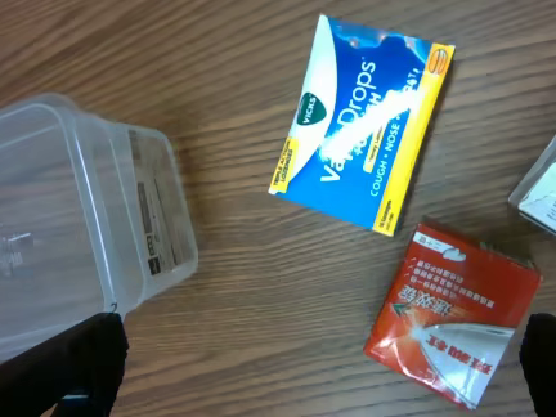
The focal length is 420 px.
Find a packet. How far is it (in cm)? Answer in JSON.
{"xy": [463, 290], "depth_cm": 23.0}
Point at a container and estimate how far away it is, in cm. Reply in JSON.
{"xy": [48, 196], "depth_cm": 34.6}
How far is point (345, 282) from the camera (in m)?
0.28
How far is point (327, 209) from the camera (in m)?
0.25
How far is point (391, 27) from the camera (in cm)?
26.5
